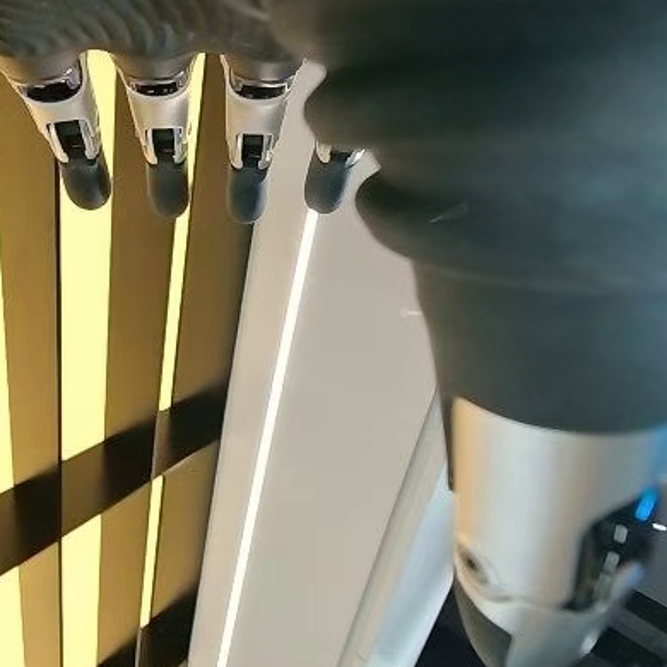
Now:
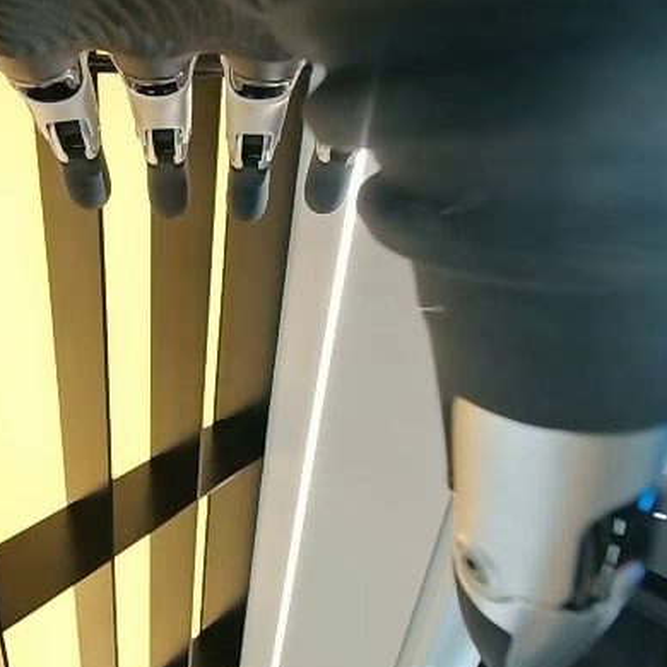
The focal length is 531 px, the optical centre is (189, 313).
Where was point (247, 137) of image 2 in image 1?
on the gripper
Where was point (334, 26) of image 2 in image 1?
on the gripper
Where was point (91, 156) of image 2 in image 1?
on the gripper
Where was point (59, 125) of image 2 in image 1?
on the gripper
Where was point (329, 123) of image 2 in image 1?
on the gripper
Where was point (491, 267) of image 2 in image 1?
on the gripper
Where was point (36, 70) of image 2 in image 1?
on the gripper
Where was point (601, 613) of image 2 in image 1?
on the gripper
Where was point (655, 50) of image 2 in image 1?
on the gripper
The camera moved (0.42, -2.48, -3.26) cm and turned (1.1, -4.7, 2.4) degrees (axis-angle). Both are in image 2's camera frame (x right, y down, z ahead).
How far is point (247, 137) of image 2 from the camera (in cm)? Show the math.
Match in image 1: it moves with the camera, so can't triangulate
Depth ≈ 16.5 cm
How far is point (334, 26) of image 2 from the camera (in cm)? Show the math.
Match in image 1: it moves with the camera, so can't triangulate
Depth ≈ 5.3 cm
